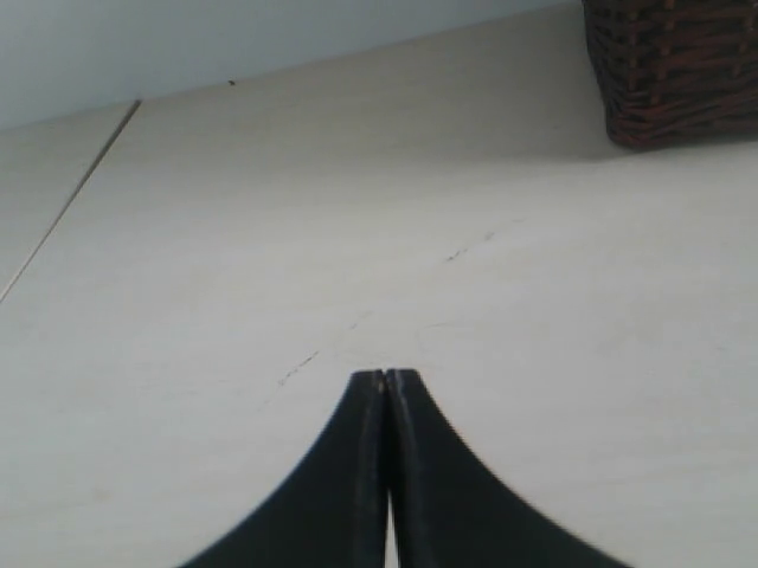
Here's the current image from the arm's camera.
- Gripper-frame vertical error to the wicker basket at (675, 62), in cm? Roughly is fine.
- Move 6 centimetres up.
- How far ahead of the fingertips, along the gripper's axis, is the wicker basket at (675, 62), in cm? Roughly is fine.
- Close to 26 centimetres.
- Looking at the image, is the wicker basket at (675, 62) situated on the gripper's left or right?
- Should be right.
